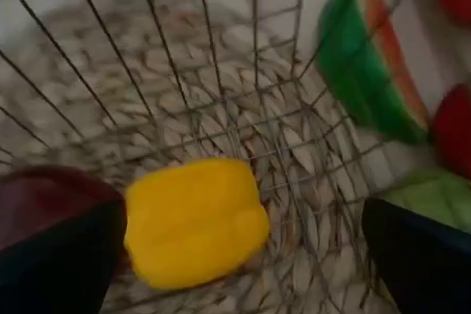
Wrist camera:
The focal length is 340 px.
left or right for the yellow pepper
Going by the photo, left.
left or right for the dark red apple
Going by the photo, left.
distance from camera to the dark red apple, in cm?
It's 19 cm away.
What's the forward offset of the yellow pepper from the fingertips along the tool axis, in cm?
Approximately 7 cm.
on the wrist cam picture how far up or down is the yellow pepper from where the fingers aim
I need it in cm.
Jog 4 cm down.
